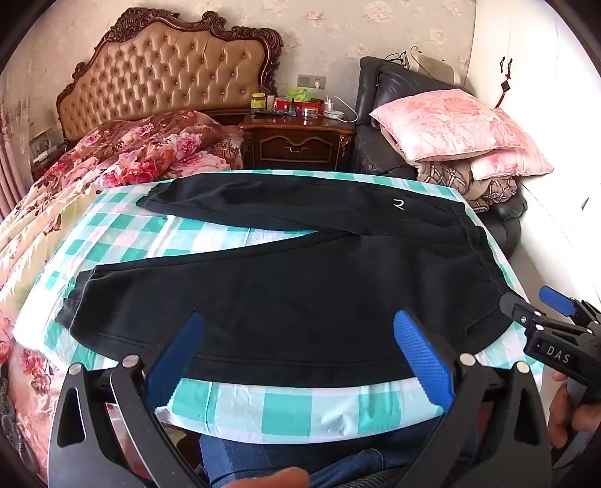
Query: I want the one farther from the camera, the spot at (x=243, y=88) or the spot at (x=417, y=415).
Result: The spot at (x=243, y=88)
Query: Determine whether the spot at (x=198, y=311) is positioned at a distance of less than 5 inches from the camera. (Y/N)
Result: N
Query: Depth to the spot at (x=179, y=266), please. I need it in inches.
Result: 14.3 inches
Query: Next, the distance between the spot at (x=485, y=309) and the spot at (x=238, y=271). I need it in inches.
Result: 17.1 inches
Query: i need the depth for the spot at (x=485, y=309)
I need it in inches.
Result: 11.8 inches
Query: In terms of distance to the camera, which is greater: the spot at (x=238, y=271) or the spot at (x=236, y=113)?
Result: The spot at (x=236, y=113)
